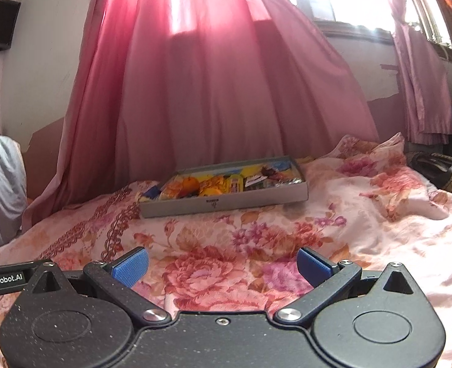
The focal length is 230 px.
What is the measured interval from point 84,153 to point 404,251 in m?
0.875

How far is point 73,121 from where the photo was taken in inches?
22.29

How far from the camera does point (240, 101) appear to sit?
71.6 centimetres

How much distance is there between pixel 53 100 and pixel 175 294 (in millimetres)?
1146

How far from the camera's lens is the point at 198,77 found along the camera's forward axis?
738mm

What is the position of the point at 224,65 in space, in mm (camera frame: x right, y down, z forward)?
(-6, -387, 678)

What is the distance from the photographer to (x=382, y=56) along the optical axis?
2.075 feet

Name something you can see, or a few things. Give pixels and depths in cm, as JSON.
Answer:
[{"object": "floral bedspread", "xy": [281, 236], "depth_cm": 37.2}, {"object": "shallow grey box", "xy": [226, 204], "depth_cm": 43.6}, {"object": "pink curtain", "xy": [220, 88], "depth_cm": 70.8}]

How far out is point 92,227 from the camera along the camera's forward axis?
462 millimetres

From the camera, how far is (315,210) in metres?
0.412

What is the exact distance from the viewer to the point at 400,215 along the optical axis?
0.343 metres

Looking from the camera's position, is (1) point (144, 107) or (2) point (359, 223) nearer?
(2) point (359, 223)

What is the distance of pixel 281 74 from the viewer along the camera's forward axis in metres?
0.706

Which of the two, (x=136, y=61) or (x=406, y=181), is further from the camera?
(x=136, y=61)

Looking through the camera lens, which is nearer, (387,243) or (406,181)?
(387,243)

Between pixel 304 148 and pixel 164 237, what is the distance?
56.6cm

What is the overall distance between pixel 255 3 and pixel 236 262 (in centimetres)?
81.2

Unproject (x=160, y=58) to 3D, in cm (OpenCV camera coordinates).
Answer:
(-22.5, -44.3, 69.6)
